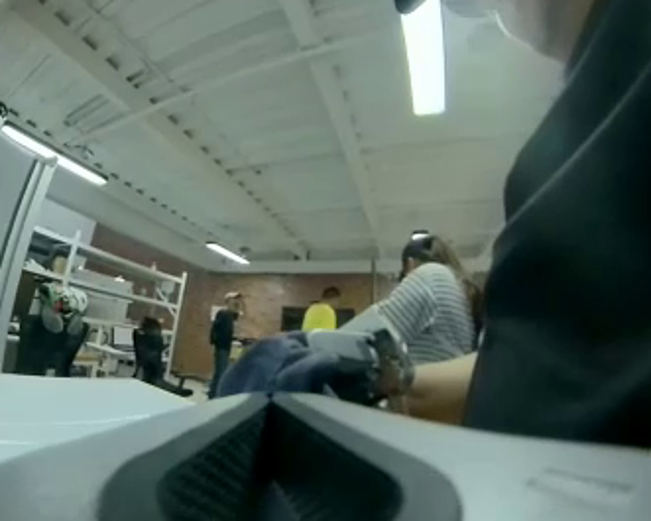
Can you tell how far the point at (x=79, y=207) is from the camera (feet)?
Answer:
9.5 feet
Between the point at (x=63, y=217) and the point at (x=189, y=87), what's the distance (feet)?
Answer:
9.2 feet
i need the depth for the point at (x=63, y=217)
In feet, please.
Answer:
9.9 feet
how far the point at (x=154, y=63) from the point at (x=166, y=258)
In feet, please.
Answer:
9.5 feet
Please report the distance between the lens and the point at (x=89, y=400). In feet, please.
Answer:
1.1 feet
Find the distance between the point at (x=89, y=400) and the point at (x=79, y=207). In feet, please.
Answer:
12.5 feet
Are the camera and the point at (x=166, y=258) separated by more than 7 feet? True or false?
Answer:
true
